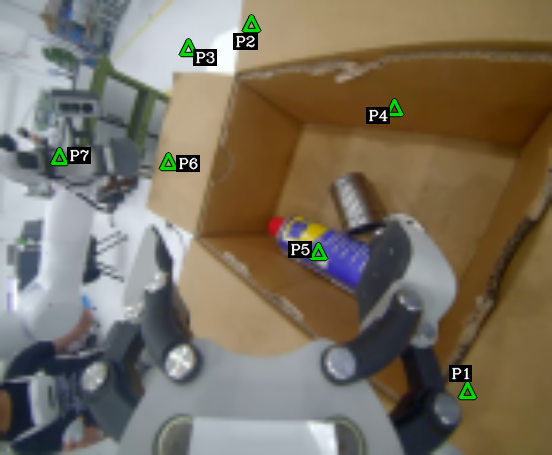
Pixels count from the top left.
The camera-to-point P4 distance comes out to 21 centimetres.
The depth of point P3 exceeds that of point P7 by 181 centimetres.
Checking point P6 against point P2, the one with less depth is point P2.
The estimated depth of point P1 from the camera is 12 centimetres.
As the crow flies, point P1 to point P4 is 24 centimetres.
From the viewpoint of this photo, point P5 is 28 centimetres away.
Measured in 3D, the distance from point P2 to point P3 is 270 centimetres.
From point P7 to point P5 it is 39 centimetres.
